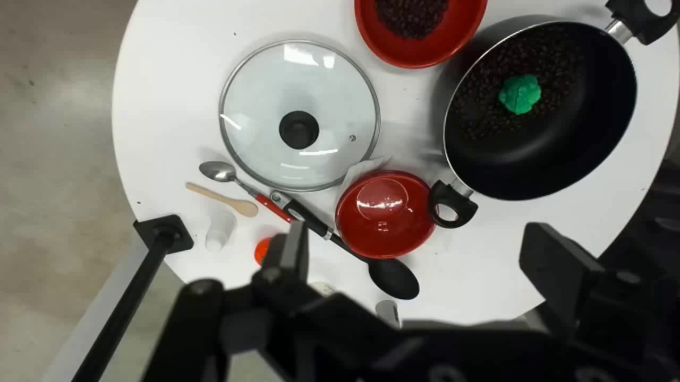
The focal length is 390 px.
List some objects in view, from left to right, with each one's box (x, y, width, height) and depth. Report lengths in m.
- wooden spoon: [186, 183, 72, 34]; 0.689 m
- metal spoon: [199, 161, 220, 139]; 0.760 m
- white plastic cup: [205, 210, 31, 44]; 0.697 m
- glass pot lid: [219, 40, 161, 152]; 0.571 m
- orange ball: [254, 238, 18, 28]; 0.717 m
- black serving spoon: [270, 190, 150, 110]; 0.760 m
- red bowl: [336, 171, 99, 88]; 0.684 m
- white napkin: [336, 156, 55, 49]; 0.641 m
- red bowl: [355, 0, 132, 68]; 0.525 m
- black cooking pot: [429, 0, 251, 228]; 0.577 m
- coffee beans: [448, 25, 137, 117]; 0.555 m
- green object: [498, 75, 43, 40]; 0.548 m

